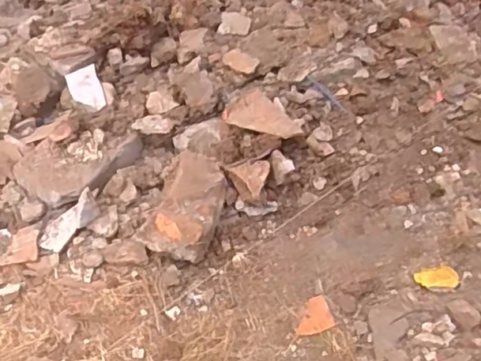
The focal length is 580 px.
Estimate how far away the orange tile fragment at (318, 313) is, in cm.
122.2
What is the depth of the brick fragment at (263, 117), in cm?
138.7
